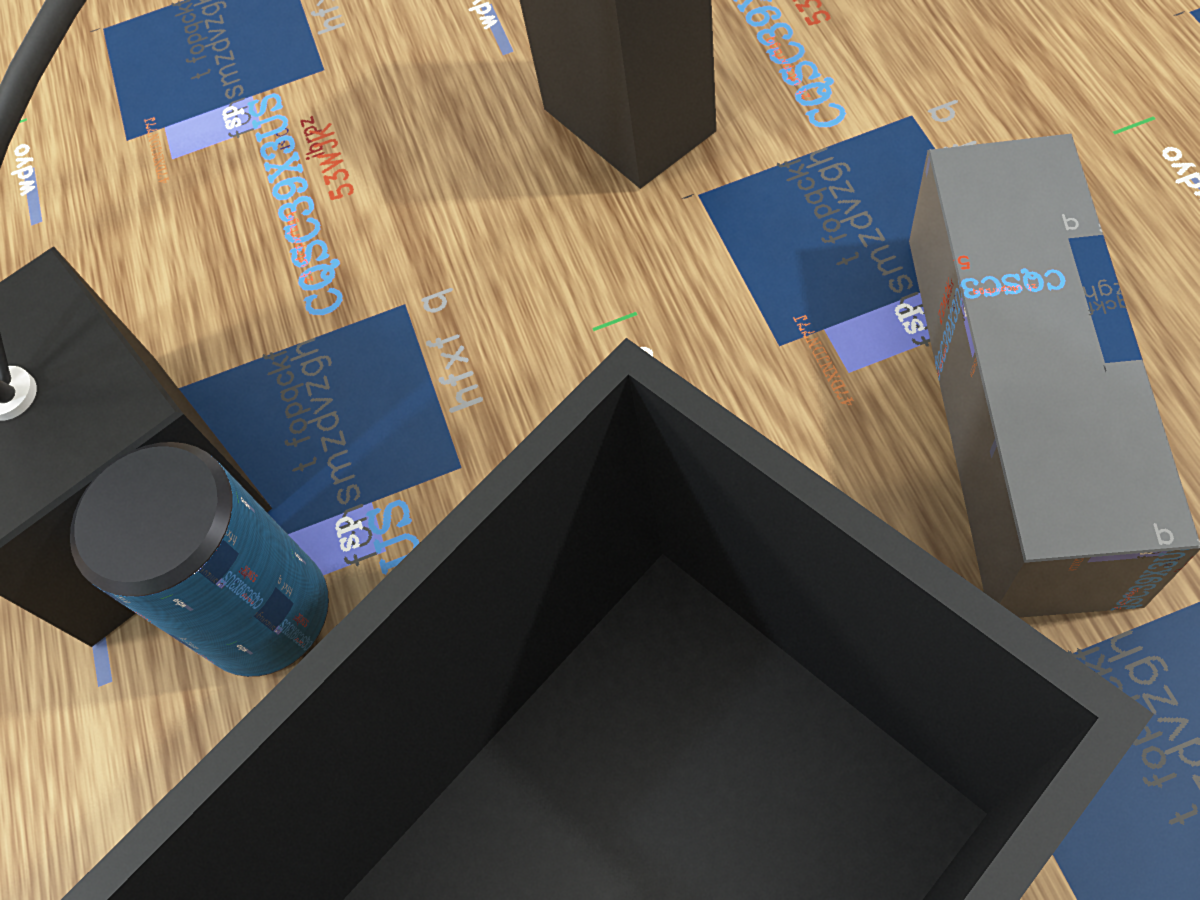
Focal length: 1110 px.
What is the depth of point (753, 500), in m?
0.385
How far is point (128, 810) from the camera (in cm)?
50.7
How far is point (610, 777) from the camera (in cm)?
48.5
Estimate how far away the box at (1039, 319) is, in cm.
51.3
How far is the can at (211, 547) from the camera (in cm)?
44.8
